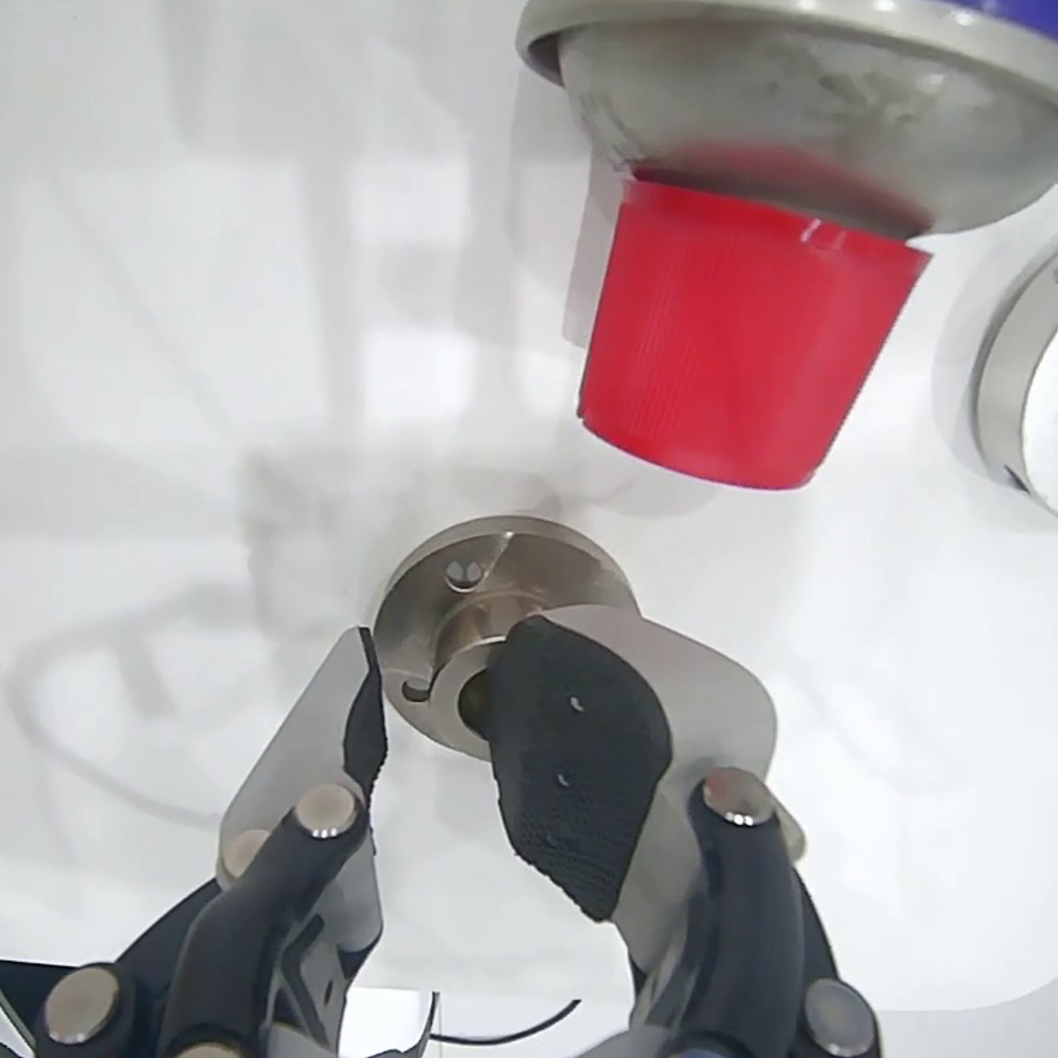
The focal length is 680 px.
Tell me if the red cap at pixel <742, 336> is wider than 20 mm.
yes
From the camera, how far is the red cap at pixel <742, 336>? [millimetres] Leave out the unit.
71
